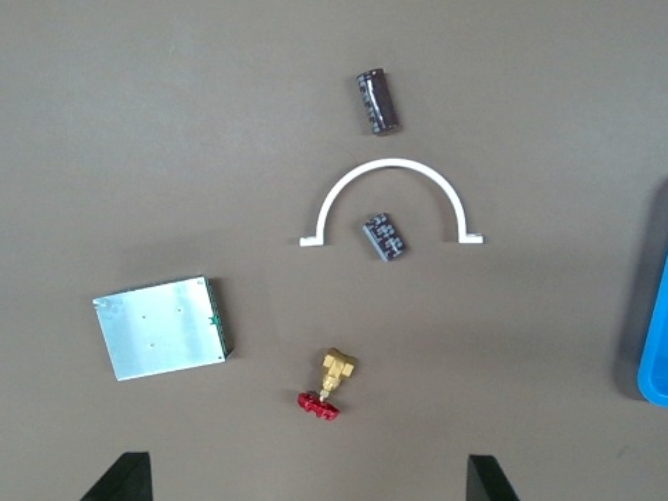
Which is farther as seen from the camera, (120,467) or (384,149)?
(384,149)

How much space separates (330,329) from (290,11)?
0.348m

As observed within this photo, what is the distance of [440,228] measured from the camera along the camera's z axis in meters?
0.600

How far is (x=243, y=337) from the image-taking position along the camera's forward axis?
2.062 ft

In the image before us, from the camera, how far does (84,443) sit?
0.656 metres

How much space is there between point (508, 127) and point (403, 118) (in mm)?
114

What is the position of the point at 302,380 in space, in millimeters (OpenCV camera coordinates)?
(-37, 155, 632)

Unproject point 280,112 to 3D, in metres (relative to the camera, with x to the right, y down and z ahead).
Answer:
(-0.058, -0.149, 0.592)

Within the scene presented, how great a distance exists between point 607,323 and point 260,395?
1.366ft

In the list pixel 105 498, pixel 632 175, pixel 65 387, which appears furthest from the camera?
pixel 65 387

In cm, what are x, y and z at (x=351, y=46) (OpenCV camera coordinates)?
(1.8, -21.6, 57.8)

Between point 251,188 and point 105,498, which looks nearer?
point 105,498

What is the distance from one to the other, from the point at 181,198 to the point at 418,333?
0.312 meters

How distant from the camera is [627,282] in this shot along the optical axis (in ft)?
1.962

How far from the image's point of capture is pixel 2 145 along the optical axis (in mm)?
611

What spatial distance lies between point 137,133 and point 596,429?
2.085 ft

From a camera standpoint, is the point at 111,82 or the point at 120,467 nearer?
the point at 120,467

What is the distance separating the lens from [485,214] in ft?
1.954

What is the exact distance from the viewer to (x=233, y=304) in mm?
623

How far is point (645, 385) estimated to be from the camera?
580 millimetres

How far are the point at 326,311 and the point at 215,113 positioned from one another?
0.825 feet

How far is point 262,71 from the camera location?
58.6 centimetres

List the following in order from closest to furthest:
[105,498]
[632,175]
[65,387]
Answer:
[105,498]
[632,175]
[65,387]
